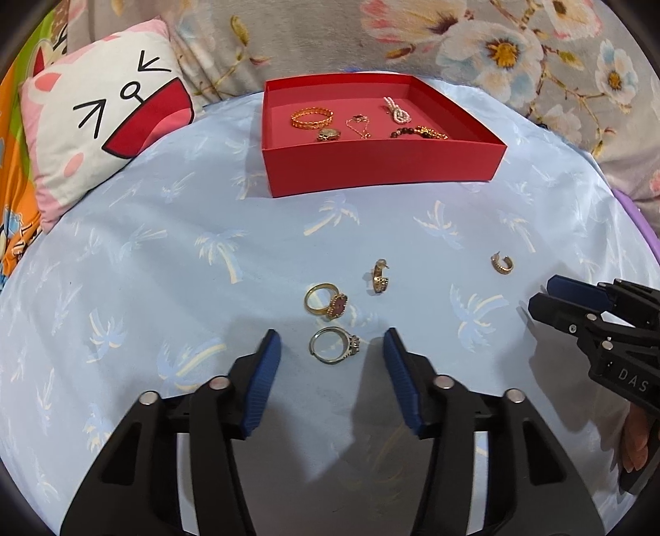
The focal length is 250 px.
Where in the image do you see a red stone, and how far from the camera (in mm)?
(337, 306), 134 mm

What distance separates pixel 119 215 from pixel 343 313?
264 mm

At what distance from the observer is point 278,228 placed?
0.184 meters

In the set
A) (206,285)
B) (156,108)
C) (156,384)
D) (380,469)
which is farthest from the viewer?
(156,108)

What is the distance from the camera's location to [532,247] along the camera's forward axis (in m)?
0.174

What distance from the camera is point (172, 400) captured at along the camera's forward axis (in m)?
0.068

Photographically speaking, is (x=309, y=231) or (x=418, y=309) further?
(x=309, y=231)

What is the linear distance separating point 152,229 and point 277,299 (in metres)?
0.146

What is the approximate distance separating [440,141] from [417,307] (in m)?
0.146

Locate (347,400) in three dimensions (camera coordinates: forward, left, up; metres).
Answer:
(0.108, -0.008, -0.063)

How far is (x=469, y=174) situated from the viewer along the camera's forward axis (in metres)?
0.223

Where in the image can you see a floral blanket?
[494,45]

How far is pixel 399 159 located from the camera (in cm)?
19.8

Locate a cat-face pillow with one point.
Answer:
(103, 116)

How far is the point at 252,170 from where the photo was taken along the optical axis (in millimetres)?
241

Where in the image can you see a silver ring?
[333, 346]

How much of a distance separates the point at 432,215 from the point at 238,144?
0.241 m

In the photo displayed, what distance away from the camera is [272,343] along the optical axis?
0.357 feet

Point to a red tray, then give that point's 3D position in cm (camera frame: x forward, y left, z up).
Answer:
(379,164), at (20.0, -4.2, 8.8)

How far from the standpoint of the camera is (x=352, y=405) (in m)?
0.106

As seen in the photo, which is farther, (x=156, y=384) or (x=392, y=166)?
(x=392, y=166)

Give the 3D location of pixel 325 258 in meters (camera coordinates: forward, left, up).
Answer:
(0.164, 0.003, 0.006)

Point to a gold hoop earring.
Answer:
(379, 276)
